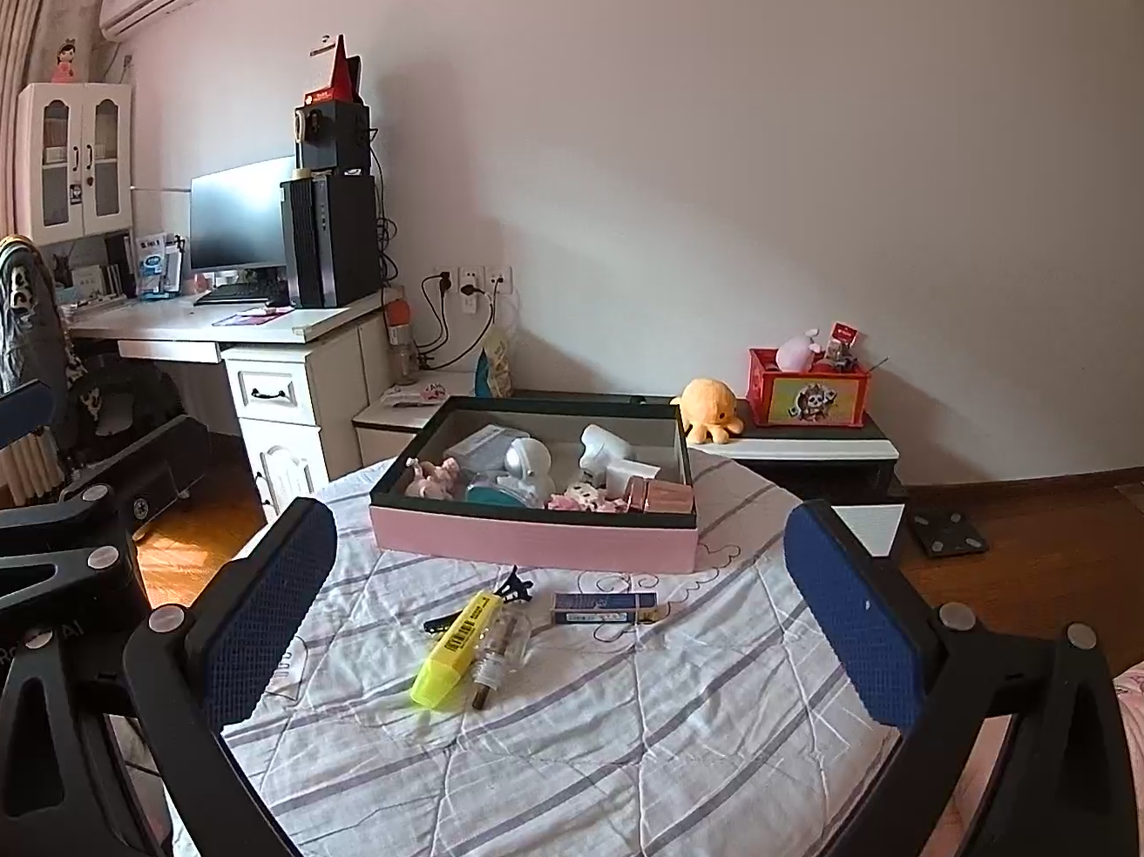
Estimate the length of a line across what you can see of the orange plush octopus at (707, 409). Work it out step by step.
Real size ~ 18.0 cm
Edge pixels: (697, 378), (720, 444)
Apparent size = sqrt((720 - 697)**2 + (444 - 378)**2) = 70 px
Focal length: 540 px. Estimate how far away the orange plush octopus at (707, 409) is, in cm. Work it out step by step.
Depth = focal length * real size / apparent size = 540 * 18.0 / 70 = 138.9 cm
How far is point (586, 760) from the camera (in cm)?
24.5
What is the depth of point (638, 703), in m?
0.287
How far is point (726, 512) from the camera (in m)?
0.493
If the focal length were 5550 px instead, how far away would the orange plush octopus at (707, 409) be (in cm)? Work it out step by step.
Depth = focal length * real size / apparent size = 5550 * 18.0 / 70 = 1427.1 cm
